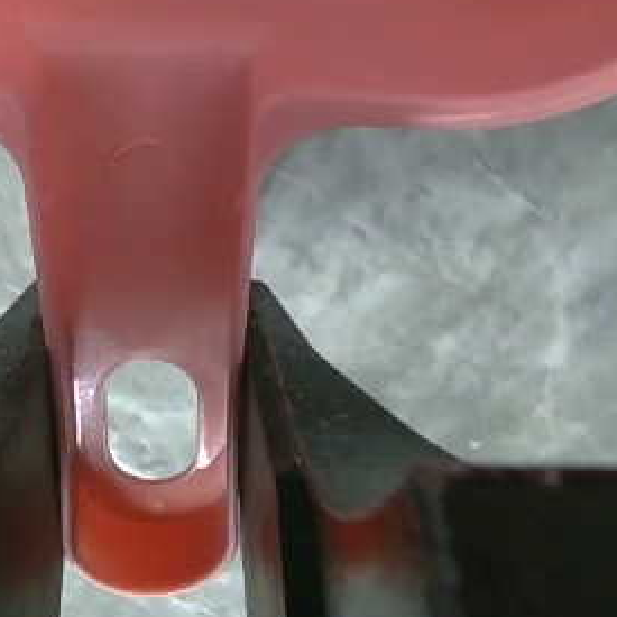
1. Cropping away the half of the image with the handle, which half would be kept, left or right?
right
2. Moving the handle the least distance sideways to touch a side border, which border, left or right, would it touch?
left
